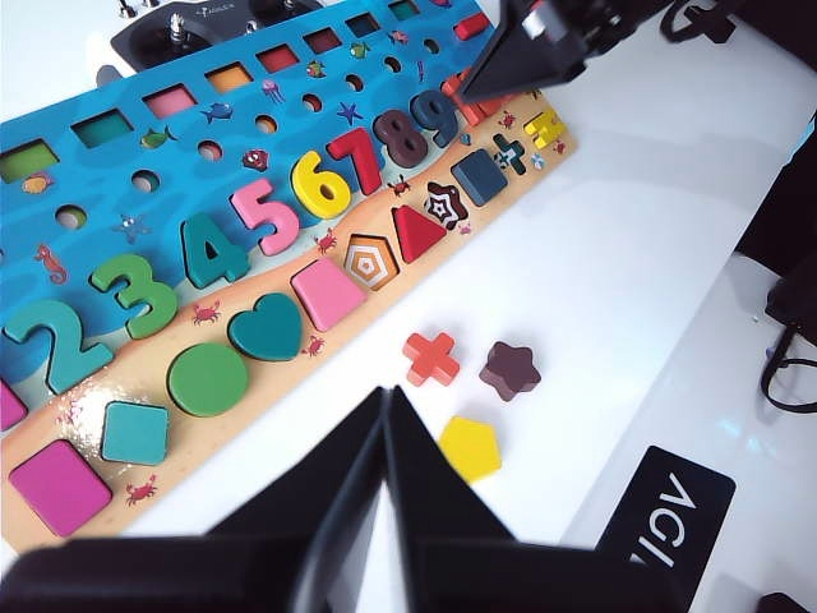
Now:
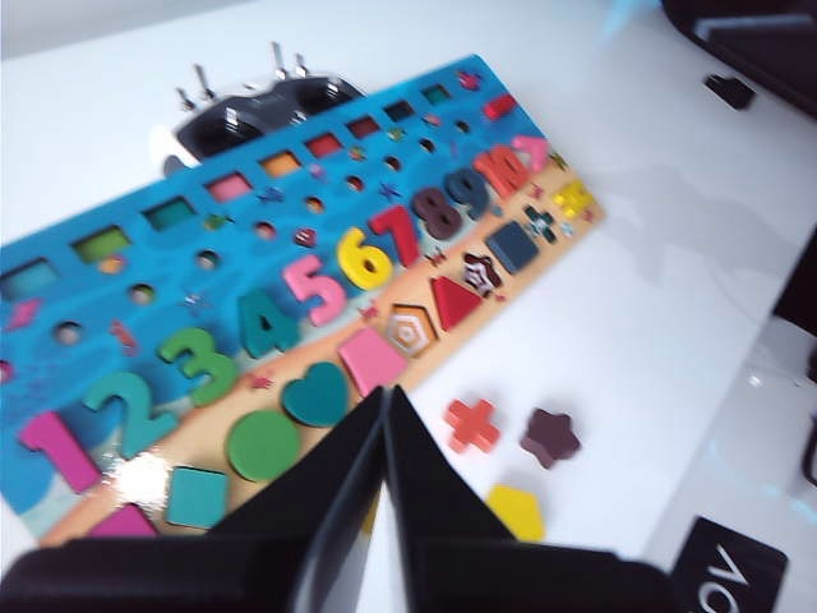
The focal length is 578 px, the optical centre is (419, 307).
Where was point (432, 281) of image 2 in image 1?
[394, 211]
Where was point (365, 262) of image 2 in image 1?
[322, 188]
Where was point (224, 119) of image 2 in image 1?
[168, 28]
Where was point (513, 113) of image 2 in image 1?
[485, 33]
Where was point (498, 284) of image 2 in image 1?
[464, 215]
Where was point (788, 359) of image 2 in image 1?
[753, 299]
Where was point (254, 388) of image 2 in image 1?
[199, 320]
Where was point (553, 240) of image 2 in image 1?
[522, 172]
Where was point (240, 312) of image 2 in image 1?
[183, 238]
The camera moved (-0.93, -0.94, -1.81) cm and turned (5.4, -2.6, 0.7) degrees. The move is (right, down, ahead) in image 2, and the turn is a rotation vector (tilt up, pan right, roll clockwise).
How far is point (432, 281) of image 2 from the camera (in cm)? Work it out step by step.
In image 1: (394, 211)
Lens distortion: small
Without the rotation = (394, 211) rotated by (-5.4, 2.6, -0.7) degrees = (420, 266)
Shift in y = 266 - 281 = -15 px
Pixels from centre = 266 - 307 = -41 px
Depth = (focal length * move down - pixels from centre * move ahead) / shift = (578 * (-0.94) - (-41) * (-1.81)) / (-15) = (-543.32 - 74.21) / (-15) = -617.53 / (-15) = 41.2 cm
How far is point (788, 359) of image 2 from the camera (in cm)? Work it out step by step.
In image 1: (753, 299)
Lens distortion: small
Without the rotation = (753, 299) rotated by (-5.4, 2.6, -0.7) degrees = (790, 350)
Shift in y = 350 - 359 = -9 px, too small to triangulate
Depth by eye ≈ 51.8 cm
